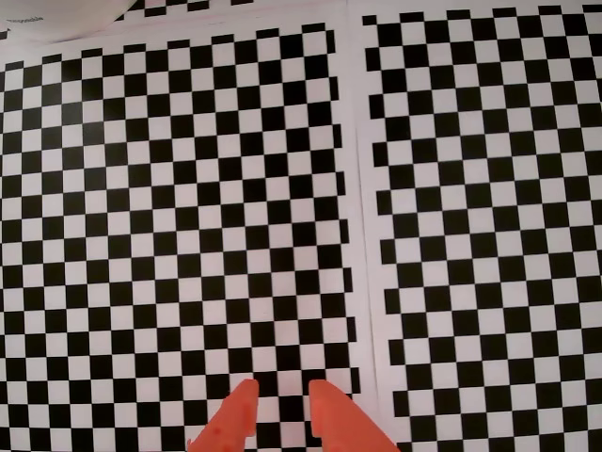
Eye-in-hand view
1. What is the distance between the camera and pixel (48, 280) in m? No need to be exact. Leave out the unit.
0.11
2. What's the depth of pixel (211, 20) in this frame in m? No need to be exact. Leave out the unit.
0.11
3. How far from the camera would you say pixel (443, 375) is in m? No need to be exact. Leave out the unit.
0.11
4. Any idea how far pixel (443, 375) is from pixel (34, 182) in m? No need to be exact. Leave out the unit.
0.15
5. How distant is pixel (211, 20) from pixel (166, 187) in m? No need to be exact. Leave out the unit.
0.06
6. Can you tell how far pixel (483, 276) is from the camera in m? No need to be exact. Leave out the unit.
0.11
